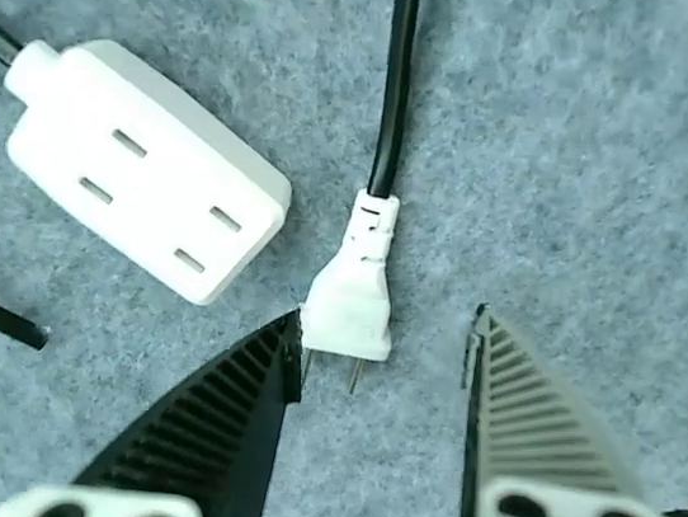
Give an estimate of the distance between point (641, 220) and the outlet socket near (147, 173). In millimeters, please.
~110 mm.
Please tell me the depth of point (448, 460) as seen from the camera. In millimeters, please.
~170 mm.
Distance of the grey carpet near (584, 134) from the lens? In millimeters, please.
~125 mm.
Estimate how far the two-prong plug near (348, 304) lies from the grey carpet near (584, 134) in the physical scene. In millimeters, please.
~64 mm.
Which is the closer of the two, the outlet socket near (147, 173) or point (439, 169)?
The outlet socket near (147, 173).
